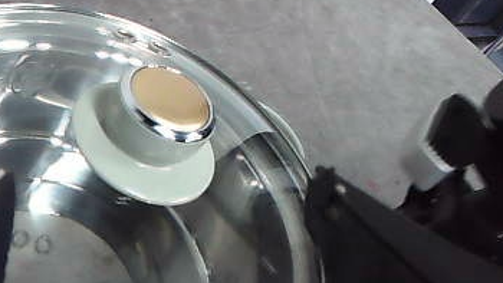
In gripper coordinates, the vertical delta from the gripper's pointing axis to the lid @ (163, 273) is 18.6 cm down.
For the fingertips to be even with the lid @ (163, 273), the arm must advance 20.8 cm.
